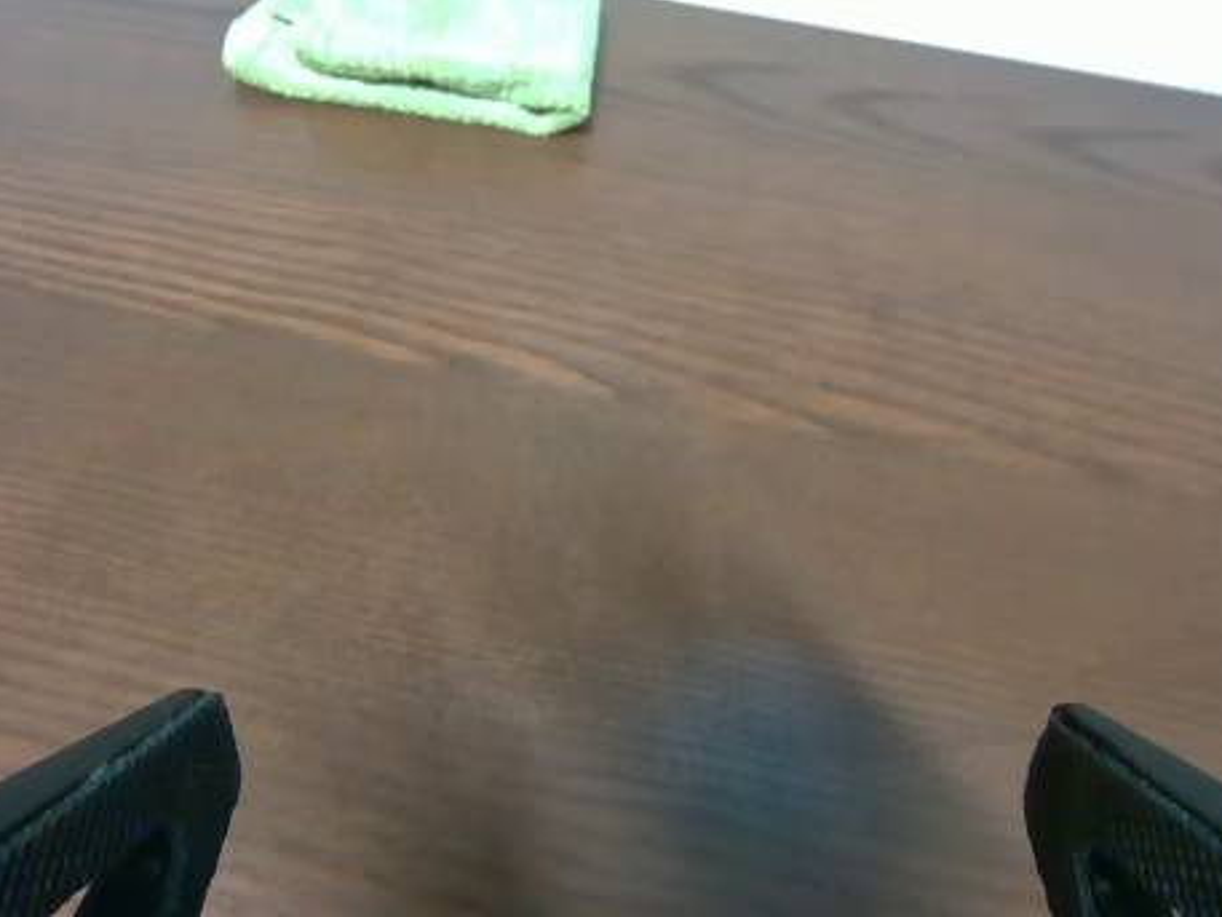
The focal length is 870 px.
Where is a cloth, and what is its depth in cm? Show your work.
Pixel: (445, 36)
Opposite edges: (248, 13), (594, 49)
Apparent size = √((594 - 248)² + (49 - 13)²) = 348 px
Real size ≈ 16.5 cm
Depth = focal length × real size / apparent size = 870 × 16.5 / 348 = 41.2 cm
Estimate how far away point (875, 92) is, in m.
0.477
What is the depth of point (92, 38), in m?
0.429
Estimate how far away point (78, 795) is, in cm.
7.0
